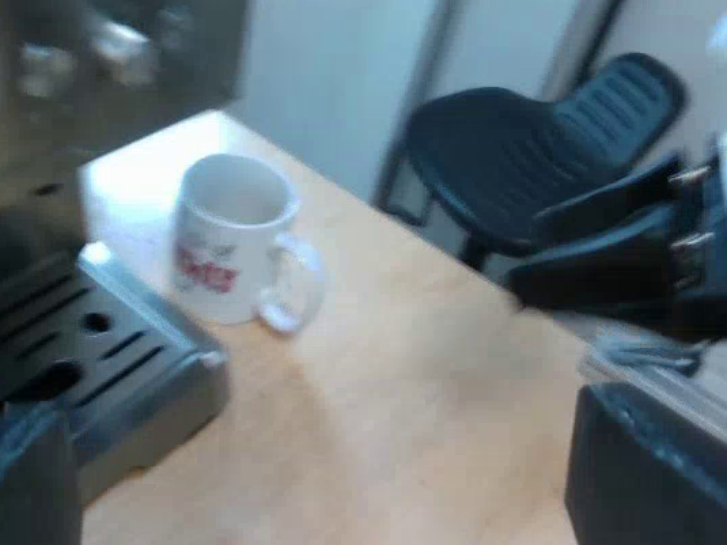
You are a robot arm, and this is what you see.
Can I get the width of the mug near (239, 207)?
0.095 m
